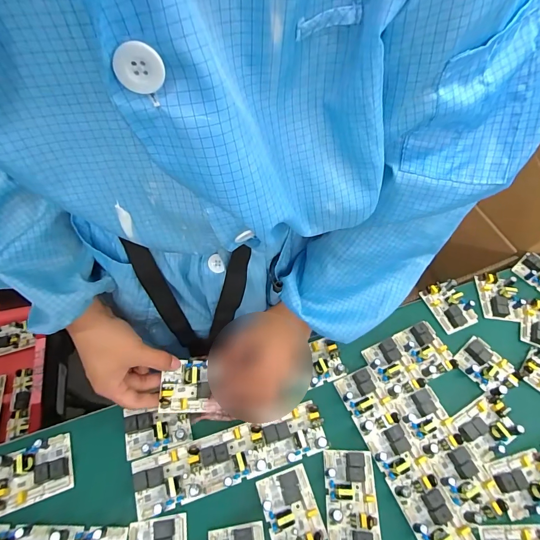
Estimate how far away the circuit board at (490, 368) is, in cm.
51.6
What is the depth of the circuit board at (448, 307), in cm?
56.7
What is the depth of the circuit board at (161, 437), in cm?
43.8
